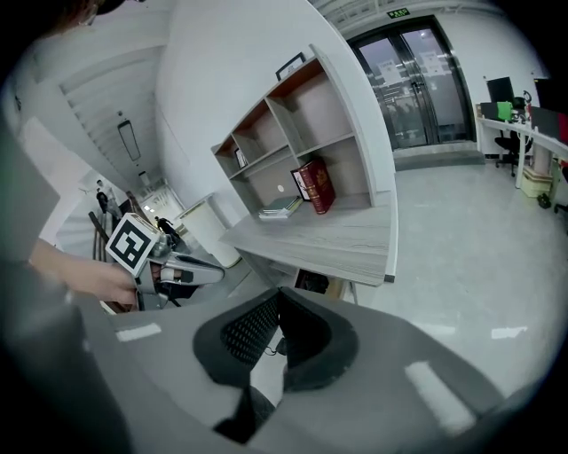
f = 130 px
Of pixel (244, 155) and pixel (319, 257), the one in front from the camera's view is pixel (319, 257).
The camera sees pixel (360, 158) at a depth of 494 mm.
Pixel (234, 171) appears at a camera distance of 985 mm.
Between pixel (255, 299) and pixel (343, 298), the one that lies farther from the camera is pixel (343, 298).
